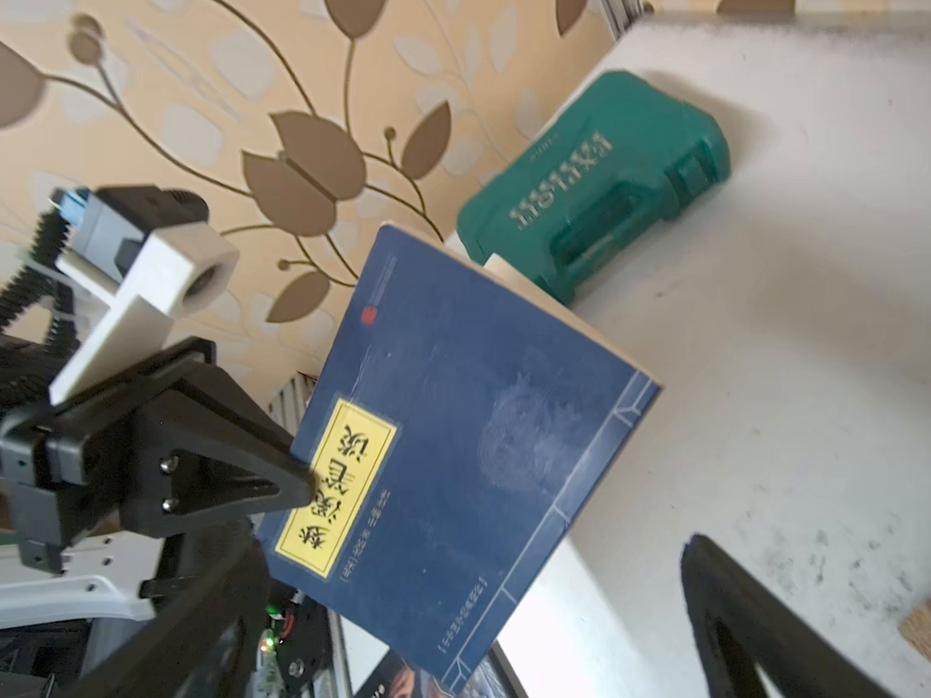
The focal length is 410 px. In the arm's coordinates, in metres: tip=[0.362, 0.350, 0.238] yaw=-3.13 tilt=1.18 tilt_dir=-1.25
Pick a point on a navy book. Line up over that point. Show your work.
Navy book: pixel (474, 412)
Where the gripper would land: (694, 613)
Error right in the image ≈ -0.030 m
Error up in the image ≈ 0.060 m
Image right, in the arm's axes = (cos(yaw), sin(yaw)) = (cos(-3.13), sin(-3.13)) = (-1.000, -0.012)
Image up, in the arm's axes = (-sin(yaw), cos(yaw)) = (0.012, -1.000)
Move = error right * image right + error up * image up = -0.030 * (-1.000, -0.012) + 0.060 * (0.012, -1.000) = (0.031, -0.060) m
New position = tip + move = (0.362, 0.350) + (0.031, -0.060) = (0.393, 0.290) m
Length of the move = sqrt(0.031^2 + (-0.060)^2) = 0.068 m
Lined up before the move (within 0.02 m)? 0.068 >= 0.02, so no
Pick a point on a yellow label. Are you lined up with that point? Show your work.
Yellow label: pixel (356, 440)
Where the gripper would land: (694, 613)
Error right in the image ≈ -0.086 m
Error up in the image ≈ 0.056 m
Image right, in the arm's axes = (cos(yaw), sin(yaw)) = (cos(-3.13), sin(-3.13)) = (-1.000, -0.012)
Image up, in the arm's axes = (-sin(yaw), cos(yaw)) = (0.012, -1.000)
Move = error right * image right + error up * image up = -0.086 * (-1.000, -0.012) + 0.056 * (0.012, -1.000) = (0.087, -0.055) m
New position = tip + move = (0.362, 0.350) + (0.087, -0.055) = (0.449, 0.295) m
Length of the move = sqrt(0.087^2 + (-0.055)^2) = 0.103 m
Lined up (within 0.02 m)? 0.103 >= 0.02, so no
